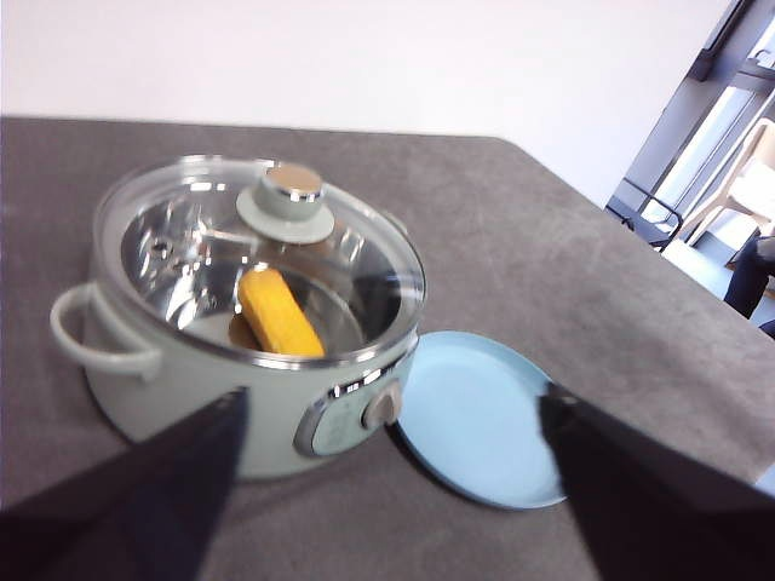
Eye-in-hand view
Locate the steamer relative to the gripper fingertips. Express the answer as x, y, z in centimeters on the camera axes x forward, y left, z up.
Answer:
[34.8, 13.5, -0.5]
Express the yellow-orange corn's location in a fingertip-centered frame whose axes match the camera (x forward, y left, z up). Units: centimeters.
Answer:
[31.6, 9.3, 1.0]
